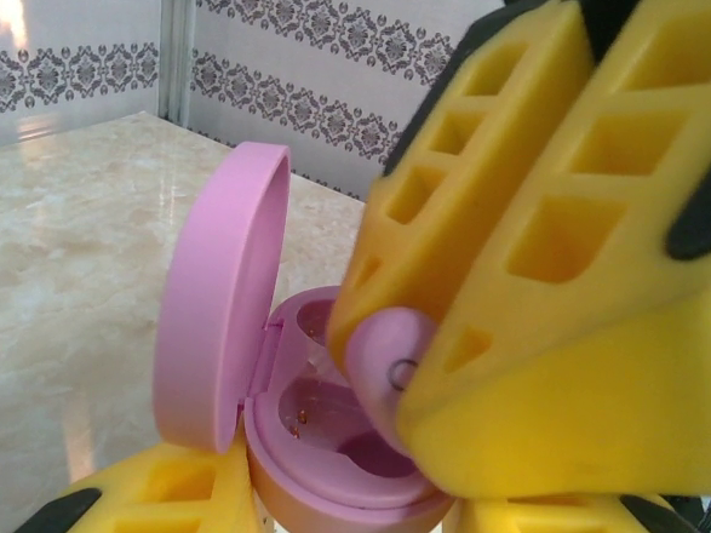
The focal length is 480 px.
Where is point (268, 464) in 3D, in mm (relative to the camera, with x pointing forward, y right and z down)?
(69, -13, 29)

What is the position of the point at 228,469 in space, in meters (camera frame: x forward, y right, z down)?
(0.068, -0.018, 0.029)

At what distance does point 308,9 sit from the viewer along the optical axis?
69.1 cm

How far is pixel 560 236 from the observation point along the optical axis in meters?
0.056

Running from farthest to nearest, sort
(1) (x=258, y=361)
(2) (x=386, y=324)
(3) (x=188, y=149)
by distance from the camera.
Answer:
(3) (x=188, y=149)
(1) (x=258, y=361)
(2) (x=386, y=324)

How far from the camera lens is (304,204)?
0.655 meters

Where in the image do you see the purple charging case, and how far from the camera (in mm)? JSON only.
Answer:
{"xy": [339, 488], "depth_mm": 66}

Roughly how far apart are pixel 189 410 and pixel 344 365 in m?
0.022

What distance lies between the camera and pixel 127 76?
73.4 cm

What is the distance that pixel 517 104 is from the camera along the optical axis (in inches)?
2.70

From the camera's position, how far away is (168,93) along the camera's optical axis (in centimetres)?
81.1

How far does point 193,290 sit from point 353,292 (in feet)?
0.083

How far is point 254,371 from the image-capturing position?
0.084m

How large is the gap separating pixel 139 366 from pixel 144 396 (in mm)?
30

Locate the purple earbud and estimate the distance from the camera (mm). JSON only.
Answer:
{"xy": [388, 367], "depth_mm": 63}

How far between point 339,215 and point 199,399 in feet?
1.975

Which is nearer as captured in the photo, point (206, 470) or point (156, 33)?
point (206, 470)

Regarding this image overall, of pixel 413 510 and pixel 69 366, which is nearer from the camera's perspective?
pixel 413 510

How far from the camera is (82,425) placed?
31.4cm
